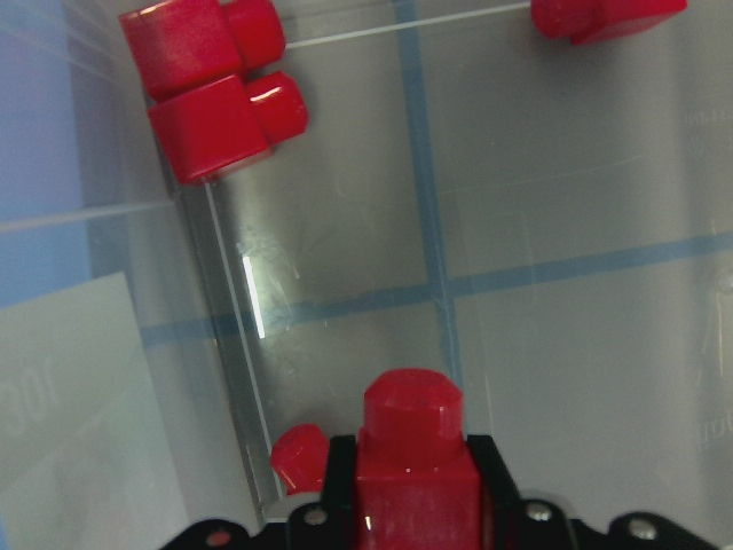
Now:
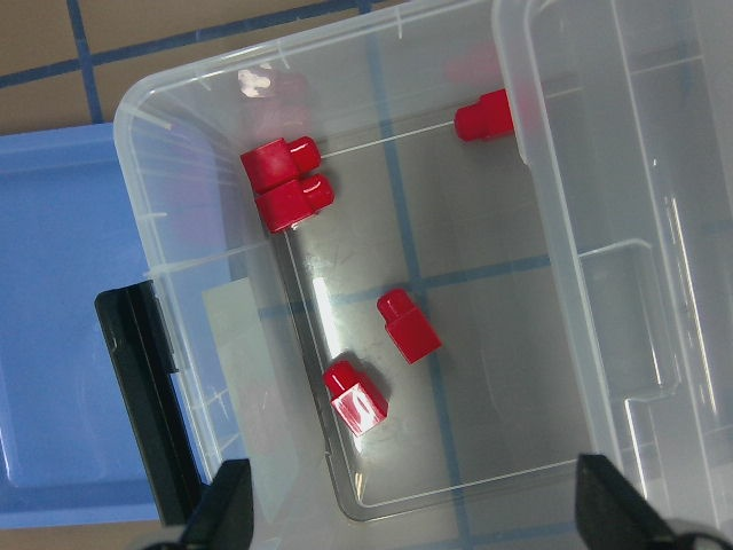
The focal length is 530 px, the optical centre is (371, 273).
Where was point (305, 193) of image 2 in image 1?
[254, 103]
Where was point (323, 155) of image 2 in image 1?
[289, 42]
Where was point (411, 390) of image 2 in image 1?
hidden
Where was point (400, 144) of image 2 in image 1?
[428, 37]
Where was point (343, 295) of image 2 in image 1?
[310, 304]
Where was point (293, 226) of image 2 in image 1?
[225, 172]
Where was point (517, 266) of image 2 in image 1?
[604, 265]
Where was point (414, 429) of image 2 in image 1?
hidden
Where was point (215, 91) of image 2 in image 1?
out of view
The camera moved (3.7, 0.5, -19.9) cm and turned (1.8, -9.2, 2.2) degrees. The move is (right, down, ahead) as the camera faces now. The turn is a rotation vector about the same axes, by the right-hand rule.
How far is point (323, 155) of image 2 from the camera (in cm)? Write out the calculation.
Match in image 1: (289, 42)
Lens distortion: small
Corrected for the turn = (289, 42) rotated by (-1.8, 9.2, -2.2) degrees = (367, 66)
Disparity in y = 66 - 155 = -89 px
Pixels from centre = 66 - 273 = -207 px
Depth = (focal length * move down - pixels from centre * move ahead) / disparity = (530 * 0.5 - (-207) * (-19.9)) / (-89) = (265 - 4119.3) / (-89) = -3854.3 / (-89) = 43.3 cm
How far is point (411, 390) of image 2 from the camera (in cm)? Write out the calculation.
Match in image 1: hidden, so can't triangulate
Depth: about 45.8 cm
